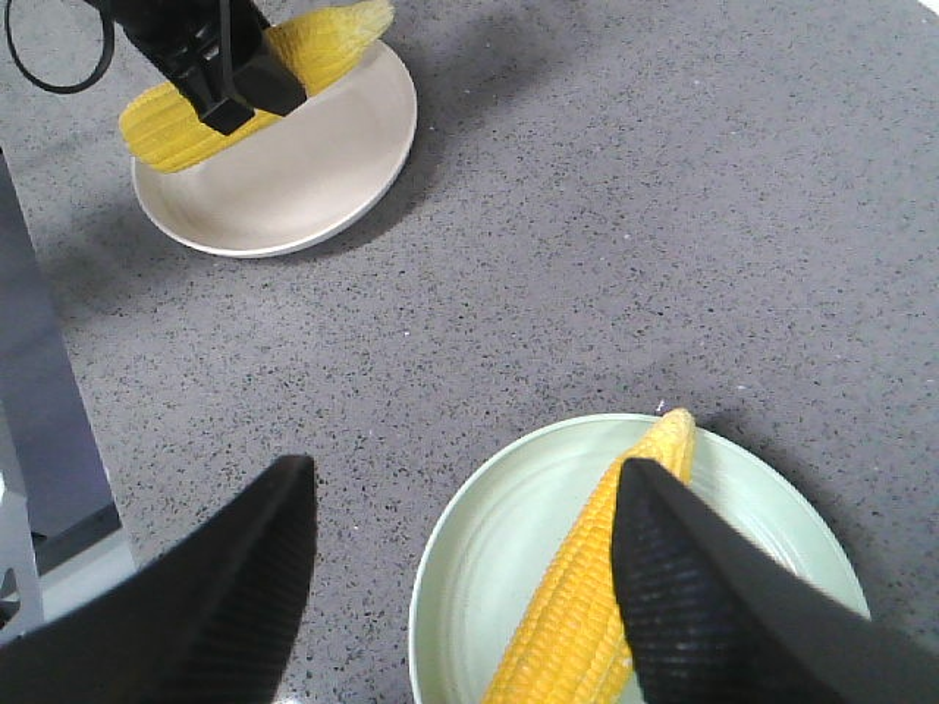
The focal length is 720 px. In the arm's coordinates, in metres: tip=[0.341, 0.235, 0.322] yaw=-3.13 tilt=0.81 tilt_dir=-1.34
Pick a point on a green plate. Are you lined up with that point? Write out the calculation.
Green plate: pixel (496, 536)
Where the gripper would land if lowered vertically: (563, 594)
Gap right in the image ≈ -0.034 m
Gap up in the image ≈ 0.028 m
Image right, in the arm's axes = (cos(yaw), sin(yaw)) = (cos(-3.13), sin(-3.13)) = (-1.000, -0.012)
Image up, in the arm's axes = (-sin(yaw), cos(yaw)) = (0.012, -1.000)
Move = gap right * image right + gap up * image up = -0.034 * (-1.000, -0.012) + 0.028 * (0.012, -1.000) = (0.034, -0.028) m
Target = tip + move = (0.341, 0.235) + (0.034, -0.028) = (0.375, 0.207) m
Length of the move = sqrt(0.034^2 + (-0.028)^2) = 0.044 m
Lined up (within 0.02 m)? 0.044 >= 0.02, so no
